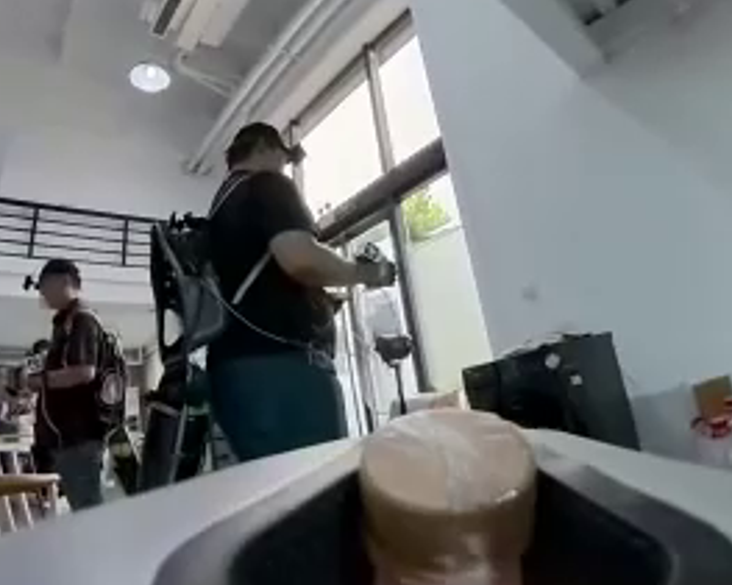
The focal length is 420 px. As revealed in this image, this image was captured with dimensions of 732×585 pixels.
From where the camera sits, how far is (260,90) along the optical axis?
5355 mm

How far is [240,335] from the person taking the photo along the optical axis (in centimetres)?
120.4

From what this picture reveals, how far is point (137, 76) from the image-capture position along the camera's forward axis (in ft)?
15.93

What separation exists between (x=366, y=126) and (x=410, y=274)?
1.94 metres

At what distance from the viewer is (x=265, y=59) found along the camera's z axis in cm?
487.6

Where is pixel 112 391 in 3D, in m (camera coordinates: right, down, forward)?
(-1.220, 0.491, 1.932)

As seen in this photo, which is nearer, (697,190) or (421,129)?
(697,190)

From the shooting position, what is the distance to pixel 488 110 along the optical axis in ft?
9.23

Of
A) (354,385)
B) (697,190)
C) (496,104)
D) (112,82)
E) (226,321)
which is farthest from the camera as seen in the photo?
(112,82)

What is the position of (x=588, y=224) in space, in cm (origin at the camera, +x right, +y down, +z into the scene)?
(133.4, -39.3, 226.6)

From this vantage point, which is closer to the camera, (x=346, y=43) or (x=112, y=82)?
(x=346, y=43)

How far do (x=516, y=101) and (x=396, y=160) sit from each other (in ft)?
5.63

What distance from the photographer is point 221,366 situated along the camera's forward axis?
1206 millimetres

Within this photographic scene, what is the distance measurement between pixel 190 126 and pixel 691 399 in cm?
755.3

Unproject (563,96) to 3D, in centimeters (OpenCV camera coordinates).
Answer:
(127.2, -127.9, 234.3)

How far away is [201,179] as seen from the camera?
6772 millimetres

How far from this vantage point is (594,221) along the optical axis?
2240 mm

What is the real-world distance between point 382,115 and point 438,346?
2.53 metres

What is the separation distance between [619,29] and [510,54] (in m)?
0.85

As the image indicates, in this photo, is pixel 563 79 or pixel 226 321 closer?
pixel 226 321

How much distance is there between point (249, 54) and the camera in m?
5.65

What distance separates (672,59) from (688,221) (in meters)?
0.98

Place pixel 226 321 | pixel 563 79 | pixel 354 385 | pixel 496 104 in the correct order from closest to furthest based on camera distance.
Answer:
pixel 226 321
pixel 563 79
pixel 496 104
pixel 354 385
